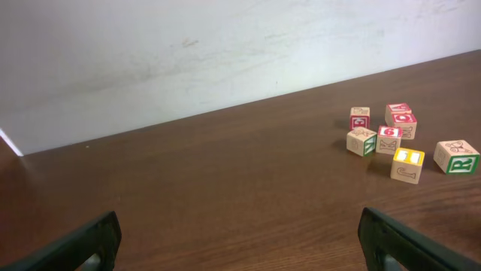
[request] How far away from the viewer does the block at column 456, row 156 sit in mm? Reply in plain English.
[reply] 294 millimeters from the camera.
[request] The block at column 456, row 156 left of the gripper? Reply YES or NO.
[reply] NO.
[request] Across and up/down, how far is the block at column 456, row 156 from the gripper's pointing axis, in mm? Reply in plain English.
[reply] Move the gripper 263 millimeters right and 80 millimeters down.
